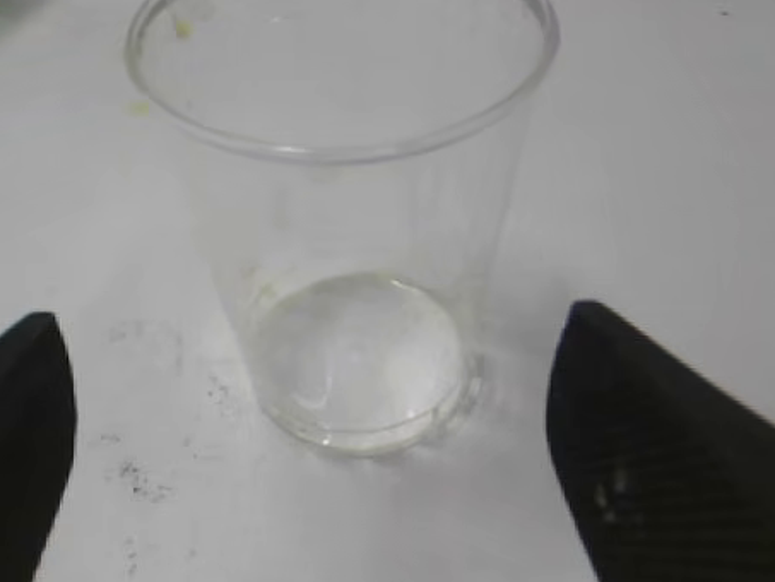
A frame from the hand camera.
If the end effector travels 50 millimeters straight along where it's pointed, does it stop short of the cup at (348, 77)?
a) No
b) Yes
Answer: b
